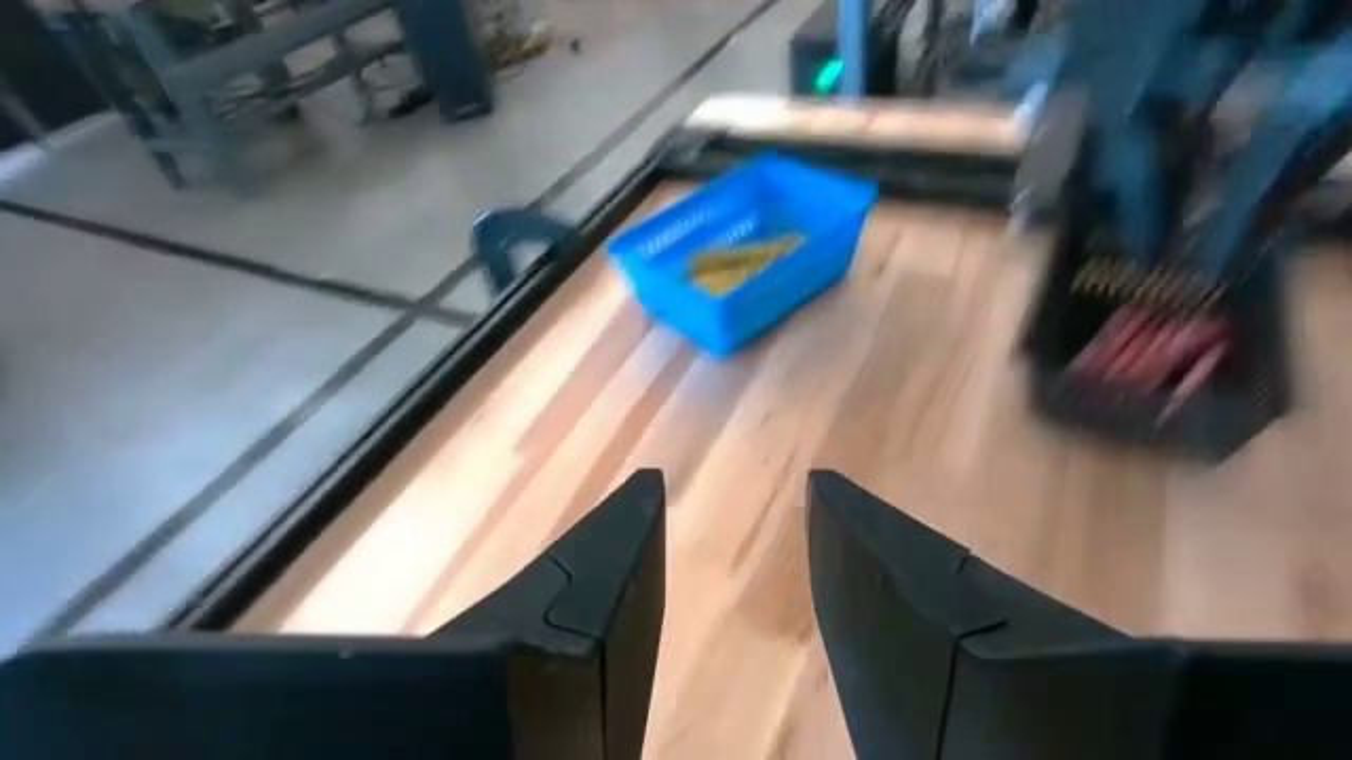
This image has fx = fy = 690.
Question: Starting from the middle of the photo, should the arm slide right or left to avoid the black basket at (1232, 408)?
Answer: left

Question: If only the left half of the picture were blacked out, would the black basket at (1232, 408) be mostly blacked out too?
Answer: no

